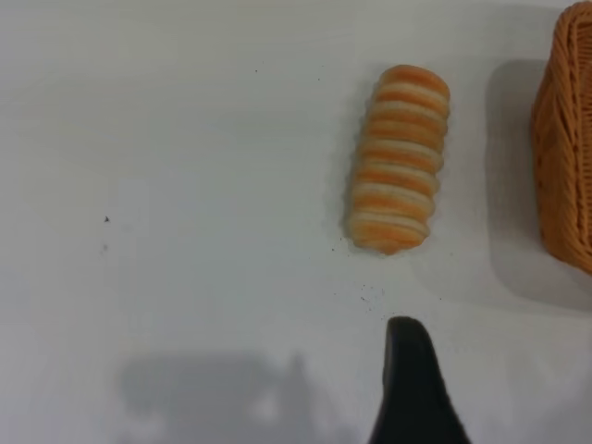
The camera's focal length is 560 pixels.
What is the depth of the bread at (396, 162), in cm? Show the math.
Actual span ≈ 14.7 cm
Edges: (380, 252), (415, 67)
Span in pixels = √((415 - 380)² + (252 - 67)²) = 188 px
Distance = focal length · actual span / span in pixels = 560 · 14.7 / 188 = 43.8 cm
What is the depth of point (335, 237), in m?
0.43
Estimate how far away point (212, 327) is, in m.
0.40
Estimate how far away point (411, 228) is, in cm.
39.7
